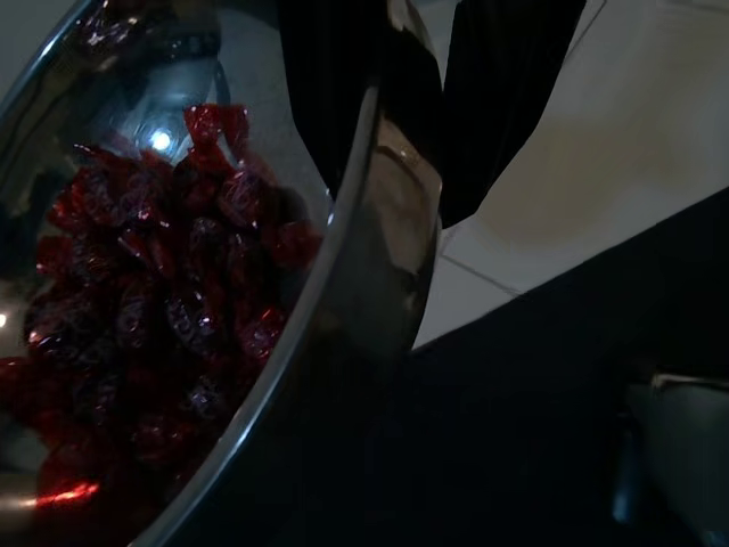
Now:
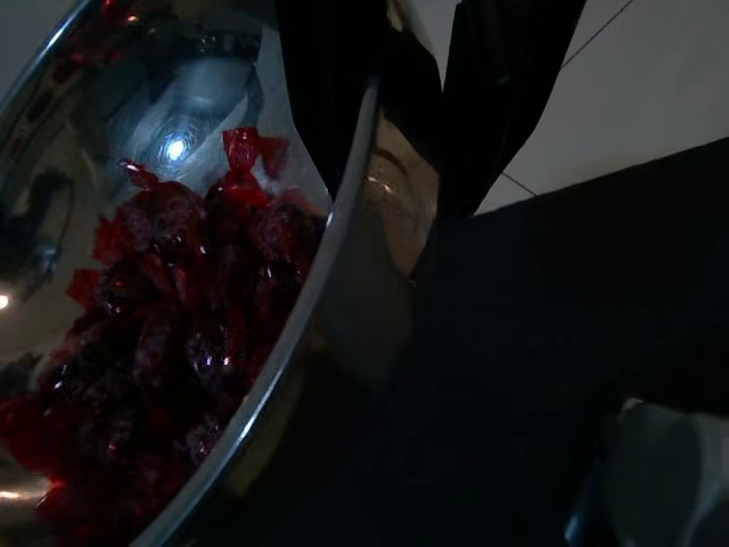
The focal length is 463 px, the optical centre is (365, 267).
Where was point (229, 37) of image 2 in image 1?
moved
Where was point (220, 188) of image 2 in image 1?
moved
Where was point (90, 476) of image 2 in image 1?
moved
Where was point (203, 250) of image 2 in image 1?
moved
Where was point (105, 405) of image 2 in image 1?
moved
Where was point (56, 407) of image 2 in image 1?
moved
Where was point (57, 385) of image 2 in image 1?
moved
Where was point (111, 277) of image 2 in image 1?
moved
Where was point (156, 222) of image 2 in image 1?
moved
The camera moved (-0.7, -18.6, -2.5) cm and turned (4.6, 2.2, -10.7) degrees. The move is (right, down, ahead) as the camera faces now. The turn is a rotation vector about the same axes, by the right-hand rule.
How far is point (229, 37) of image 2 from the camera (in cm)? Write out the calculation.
Match in image 1: it moved, so can't triangulate
Depth: about 16.7 cm
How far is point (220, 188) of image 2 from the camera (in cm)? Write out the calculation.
Match in image 1: it moved, so can't triangulate
Depth: about 15.9 cm
